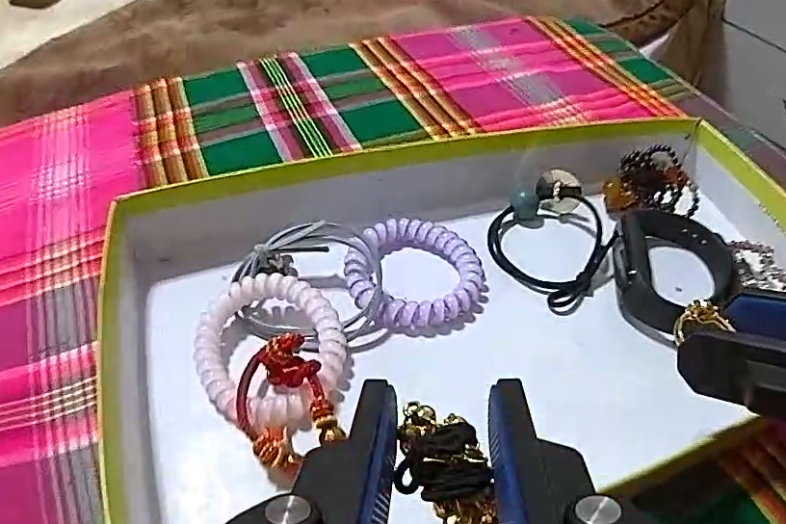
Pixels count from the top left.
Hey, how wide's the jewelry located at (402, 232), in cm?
5.3 cm
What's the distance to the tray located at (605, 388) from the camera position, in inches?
7.8 in
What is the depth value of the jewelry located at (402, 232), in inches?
9.3 in
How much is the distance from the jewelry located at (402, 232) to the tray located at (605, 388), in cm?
10.0 cm
